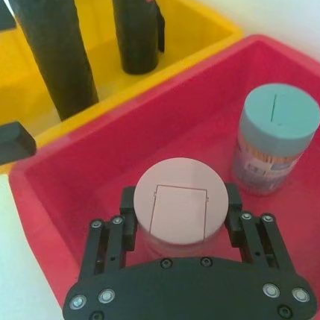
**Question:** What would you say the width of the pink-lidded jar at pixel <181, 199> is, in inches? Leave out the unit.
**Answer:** 1.9

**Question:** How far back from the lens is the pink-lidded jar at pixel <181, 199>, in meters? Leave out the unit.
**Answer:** 0.153

